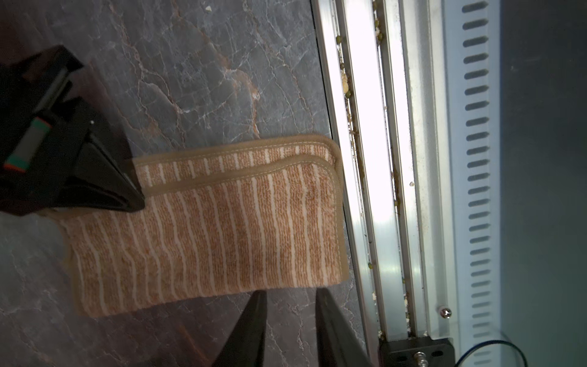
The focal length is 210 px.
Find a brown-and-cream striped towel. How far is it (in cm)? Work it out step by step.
Pixel: (237, 226)
Opposite edges: (68, 243), (341, 206)
Span in the image = √((341 − 68)² + (243 − 206)²) = 275 px
Physical span ≈ 26.4 cm
Distance = focal length × physical span / span in the image = 210 × 26.4 / 275 = 20.2 cm
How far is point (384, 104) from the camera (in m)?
0.167
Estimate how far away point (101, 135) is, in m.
0.131
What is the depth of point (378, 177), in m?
0.179
